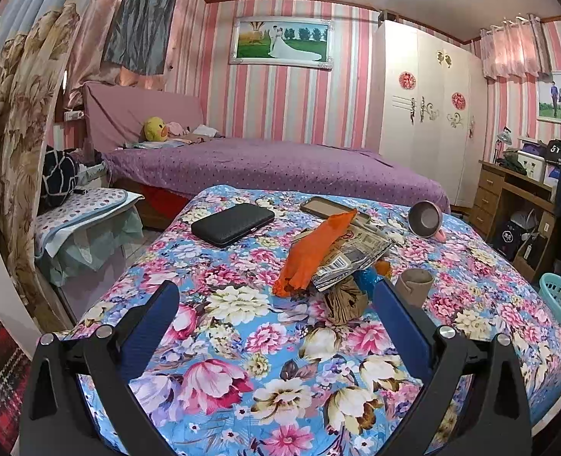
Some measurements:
In camera coordinates, the spot at pixel <208, 221> has a depth of 39.3 cm.
A string stretched from the spot at pixel <245, 174> to the spot at pixel <318, 389> would measure 105.1 cm.
Comparing how far the spot at pixel <286, 26> and the spot at pixel <126, 157> are from the camera, the farther is the spot at pixel <286, 26>.
The real-world distance between the spot at pixel <126, 157> and the spot at pixel <286, 26> is approximately 265.6 cm.
